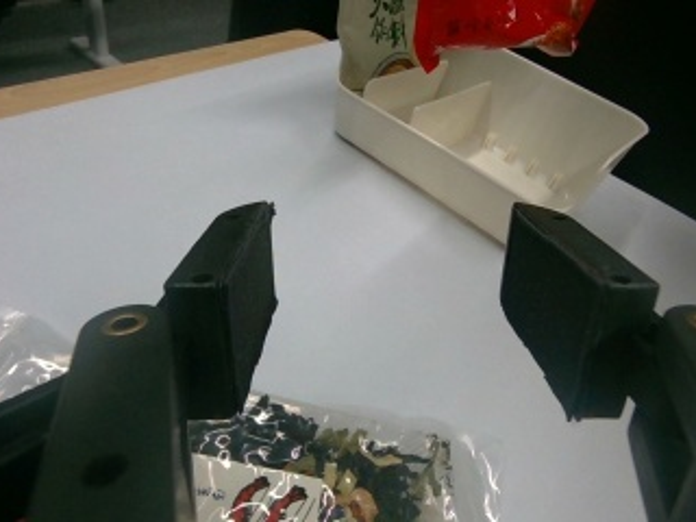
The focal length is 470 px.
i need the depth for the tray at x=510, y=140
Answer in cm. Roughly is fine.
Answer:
I'd say 45 cm.
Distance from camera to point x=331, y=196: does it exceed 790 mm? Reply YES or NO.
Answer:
NO.
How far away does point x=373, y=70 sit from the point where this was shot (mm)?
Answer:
Approximately 404 mm.
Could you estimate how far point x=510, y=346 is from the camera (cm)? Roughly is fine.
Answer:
It's roughly 30 cm from the lens.
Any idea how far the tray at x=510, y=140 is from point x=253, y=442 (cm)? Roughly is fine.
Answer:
It's about 37 cm.
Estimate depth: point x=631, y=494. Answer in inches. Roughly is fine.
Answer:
I'd estimate 10 in.
